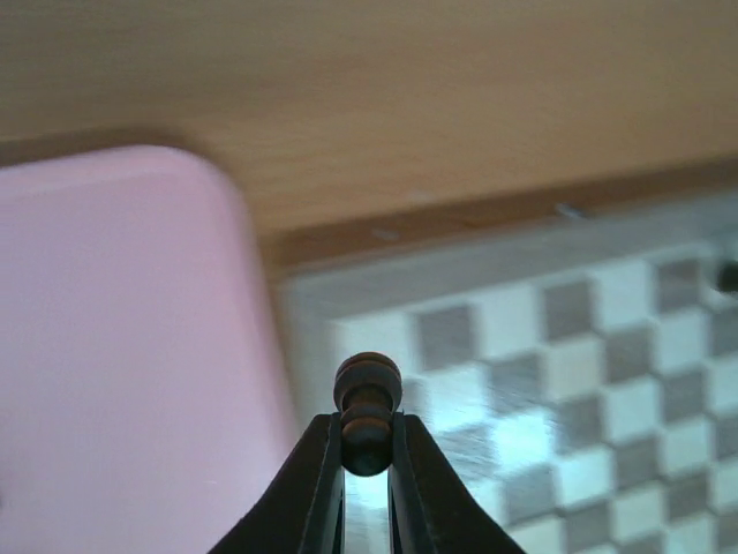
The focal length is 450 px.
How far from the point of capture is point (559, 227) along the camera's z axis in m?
0.20

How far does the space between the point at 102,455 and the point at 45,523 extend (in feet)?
0.13

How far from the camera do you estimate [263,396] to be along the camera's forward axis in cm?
21.0

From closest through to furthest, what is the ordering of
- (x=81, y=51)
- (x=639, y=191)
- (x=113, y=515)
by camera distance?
(x=81, y=51) → (x=113, y=515) → (x=639, y=191)

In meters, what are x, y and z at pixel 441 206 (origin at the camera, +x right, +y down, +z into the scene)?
(0.037, -0.035, 0.217)

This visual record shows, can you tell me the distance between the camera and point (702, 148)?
24.1 cm

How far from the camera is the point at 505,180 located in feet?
0.73

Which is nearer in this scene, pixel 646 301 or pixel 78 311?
pixel 78 311

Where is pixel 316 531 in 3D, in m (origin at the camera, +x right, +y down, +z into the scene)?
(-0.006, 0.033, 0.059)

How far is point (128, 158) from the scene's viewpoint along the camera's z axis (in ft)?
0.60

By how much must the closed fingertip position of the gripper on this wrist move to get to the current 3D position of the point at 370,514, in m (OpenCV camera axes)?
(0.002, 0.074, 0.111)

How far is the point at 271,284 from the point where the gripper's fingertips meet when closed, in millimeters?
104

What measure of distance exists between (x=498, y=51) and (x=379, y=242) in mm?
107

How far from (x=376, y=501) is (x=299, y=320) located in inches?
3.65

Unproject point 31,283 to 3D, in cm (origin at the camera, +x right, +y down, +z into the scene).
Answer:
(-13.9, 0.2, 18.6)

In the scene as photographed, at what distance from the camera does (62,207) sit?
0.18m

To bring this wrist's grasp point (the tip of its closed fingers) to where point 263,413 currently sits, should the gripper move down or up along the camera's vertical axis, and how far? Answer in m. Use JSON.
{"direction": "down", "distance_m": 0.029}

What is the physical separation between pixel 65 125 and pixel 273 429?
159 mm

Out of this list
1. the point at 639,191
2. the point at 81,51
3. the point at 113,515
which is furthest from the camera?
the point at 639,191

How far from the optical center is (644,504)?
0.774ft

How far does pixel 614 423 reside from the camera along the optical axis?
225mm

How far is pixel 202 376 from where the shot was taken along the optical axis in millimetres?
205

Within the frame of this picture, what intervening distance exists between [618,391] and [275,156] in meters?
0.20

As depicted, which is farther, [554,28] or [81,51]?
[554,28]

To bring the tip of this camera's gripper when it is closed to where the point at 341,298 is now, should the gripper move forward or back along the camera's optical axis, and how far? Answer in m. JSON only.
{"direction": "forward", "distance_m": 0.094}

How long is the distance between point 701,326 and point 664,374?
0.102 ft
